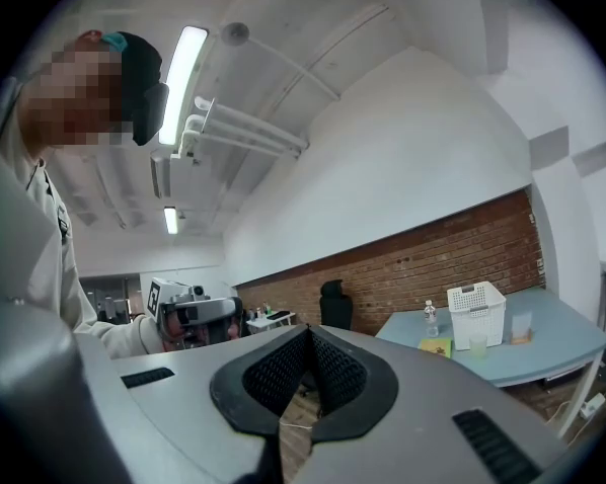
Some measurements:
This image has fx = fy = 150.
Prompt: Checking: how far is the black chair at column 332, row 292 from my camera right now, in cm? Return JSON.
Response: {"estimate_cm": 144.7}

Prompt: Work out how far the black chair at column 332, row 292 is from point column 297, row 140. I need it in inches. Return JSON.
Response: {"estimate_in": 70.6}

